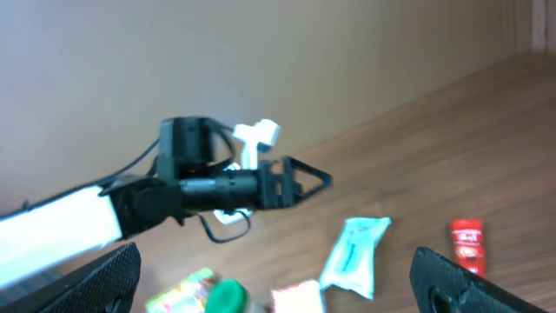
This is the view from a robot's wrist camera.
Q1. so is the red packet at pixel (x=466, y=229) left of the tool tip or what
(A) No (B) Yes
A1. A

Q2. What's the approach-axis offset to the red packet at pixel (x=466, y=229) from the fingertips?
(A) 9 inches (B) 18 inches
A2. A

Q3. How deep is the teal packet at pixel (x=348, y=273) relative to the fingertips, in the gripper's pointing direction?
(A) 6 inches (B) 4 inches (C) 9 inches
A3. C

Q4. the move, not forward, that aims the claw at the teal packet at pixel (x=348, y=273)?
(A) right: 4 inches, up: 10 inches (B) left: 4 inches, up: 10 inches (C) right: 4 inches, down: 10 inches (D) left: 4 inches, down: 10 inches
A4. C

